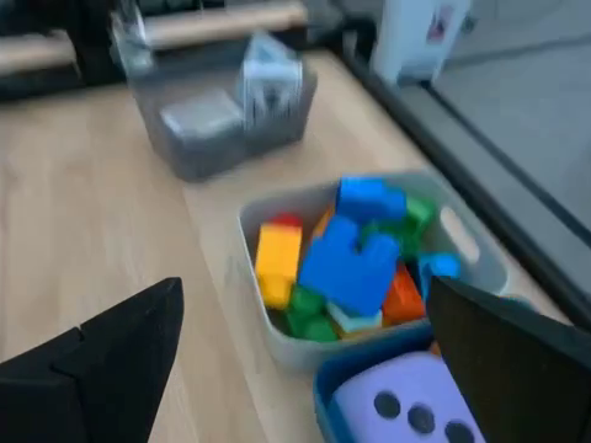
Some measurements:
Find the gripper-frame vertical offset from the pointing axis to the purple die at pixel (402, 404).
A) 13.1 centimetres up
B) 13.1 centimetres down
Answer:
B
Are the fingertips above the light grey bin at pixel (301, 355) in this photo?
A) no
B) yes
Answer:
B
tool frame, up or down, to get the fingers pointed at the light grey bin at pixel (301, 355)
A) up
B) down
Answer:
B
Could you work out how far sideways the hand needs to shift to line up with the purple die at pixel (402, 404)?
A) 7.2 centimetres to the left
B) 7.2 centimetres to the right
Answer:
B
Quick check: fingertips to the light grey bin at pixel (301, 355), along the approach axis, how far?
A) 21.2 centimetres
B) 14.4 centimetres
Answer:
B
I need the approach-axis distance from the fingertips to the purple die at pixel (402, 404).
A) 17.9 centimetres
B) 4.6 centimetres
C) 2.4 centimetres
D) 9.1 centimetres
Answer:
D
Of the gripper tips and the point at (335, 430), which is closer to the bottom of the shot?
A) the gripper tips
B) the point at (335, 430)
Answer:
B
